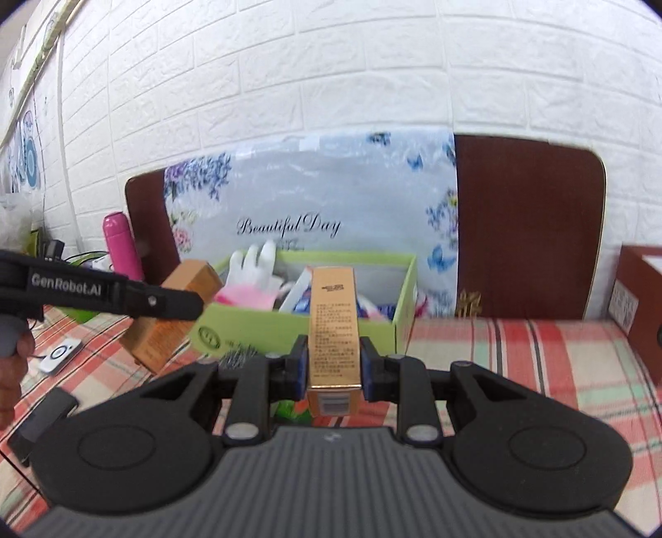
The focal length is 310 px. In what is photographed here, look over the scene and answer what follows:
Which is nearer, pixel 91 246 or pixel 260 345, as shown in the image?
pixel 260 345

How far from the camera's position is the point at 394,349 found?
27.2 cm

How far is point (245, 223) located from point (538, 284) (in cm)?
44.0

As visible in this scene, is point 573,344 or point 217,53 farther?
point 217,53

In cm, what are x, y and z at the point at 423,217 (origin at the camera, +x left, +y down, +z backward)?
(-11.4, -6.8, -37.2)

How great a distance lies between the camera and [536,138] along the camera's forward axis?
29.7cm

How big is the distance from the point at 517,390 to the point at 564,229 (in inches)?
14.12

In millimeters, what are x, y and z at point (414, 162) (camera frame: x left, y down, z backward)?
(-98, -133, -349)

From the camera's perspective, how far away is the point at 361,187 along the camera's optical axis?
383mm

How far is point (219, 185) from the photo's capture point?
45.0 centimetres

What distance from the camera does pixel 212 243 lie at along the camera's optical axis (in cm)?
50.0

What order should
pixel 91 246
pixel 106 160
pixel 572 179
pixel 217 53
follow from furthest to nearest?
pixel 91 246 > pixel 106 160 > pixel 217 53 > pixel 572 179

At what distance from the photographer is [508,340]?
33.2cm

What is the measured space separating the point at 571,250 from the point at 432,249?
199mm

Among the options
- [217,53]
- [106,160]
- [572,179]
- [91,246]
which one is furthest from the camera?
[91,246]

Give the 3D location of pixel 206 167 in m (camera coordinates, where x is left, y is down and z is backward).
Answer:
(0.205, -0.168, -0.448)

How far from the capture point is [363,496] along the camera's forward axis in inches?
1.59

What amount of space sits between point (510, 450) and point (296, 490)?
4.1cm

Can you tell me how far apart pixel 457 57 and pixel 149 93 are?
544 mm

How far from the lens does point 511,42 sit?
256mm

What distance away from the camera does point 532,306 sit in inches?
14.35

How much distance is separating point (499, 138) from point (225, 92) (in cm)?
40.3
